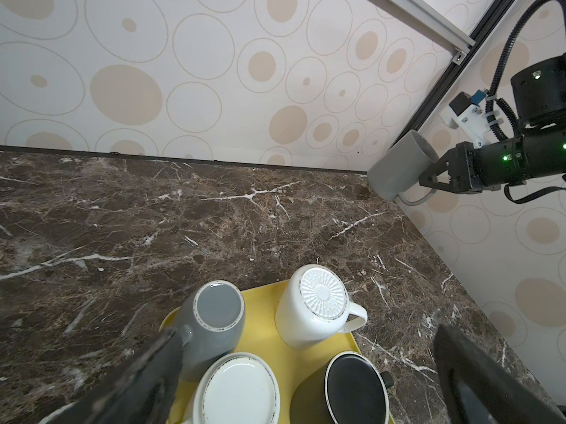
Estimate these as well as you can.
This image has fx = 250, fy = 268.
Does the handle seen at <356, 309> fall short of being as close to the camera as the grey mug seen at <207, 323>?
yes
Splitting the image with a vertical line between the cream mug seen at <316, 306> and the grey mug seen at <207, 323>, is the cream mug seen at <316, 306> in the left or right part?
right
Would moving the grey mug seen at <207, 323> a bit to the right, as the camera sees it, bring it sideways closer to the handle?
yes
